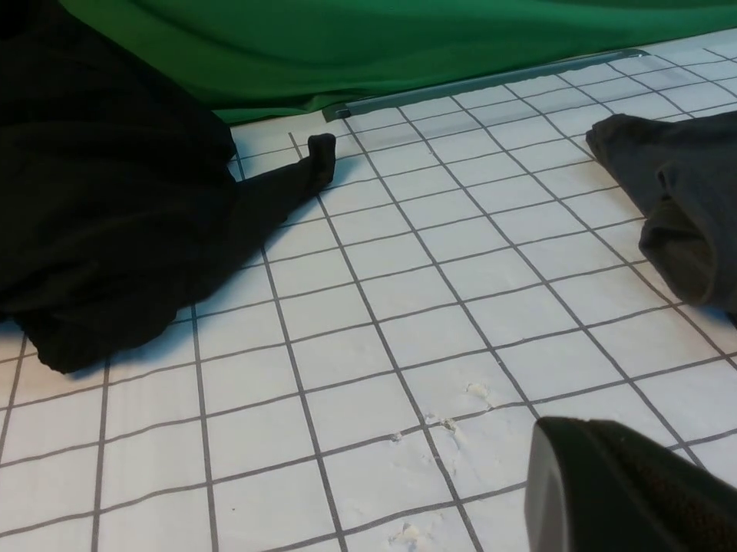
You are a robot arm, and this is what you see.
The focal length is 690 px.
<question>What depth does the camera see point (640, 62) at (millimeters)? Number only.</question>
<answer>620</answer>
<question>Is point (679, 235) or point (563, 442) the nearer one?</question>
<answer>point (563, 442)</answer>
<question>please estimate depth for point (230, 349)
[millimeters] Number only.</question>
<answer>357</answer>
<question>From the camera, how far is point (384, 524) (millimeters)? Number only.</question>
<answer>265</answer>
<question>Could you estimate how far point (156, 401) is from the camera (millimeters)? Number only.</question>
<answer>330</answer>
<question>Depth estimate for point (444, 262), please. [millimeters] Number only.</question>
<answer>406</answer>
